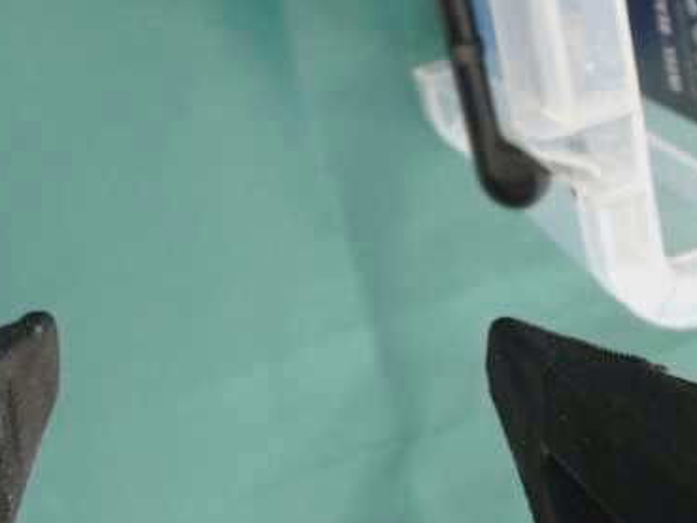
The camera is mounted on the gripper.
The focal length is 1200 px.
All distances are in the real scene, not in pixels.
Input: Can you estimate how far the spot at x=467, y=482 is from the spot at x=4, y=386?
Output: 38 cm.
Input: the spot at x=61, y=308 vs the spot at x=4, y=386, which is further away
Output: The spot at x=61, y=308.
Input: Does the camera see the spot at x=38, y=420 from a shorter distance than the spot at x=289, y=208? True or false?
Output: True.
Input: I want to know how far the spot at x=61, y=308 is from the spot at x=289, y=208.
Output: 9 cm.
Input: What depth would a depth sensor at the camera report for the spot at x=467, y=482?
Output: 50 cm.
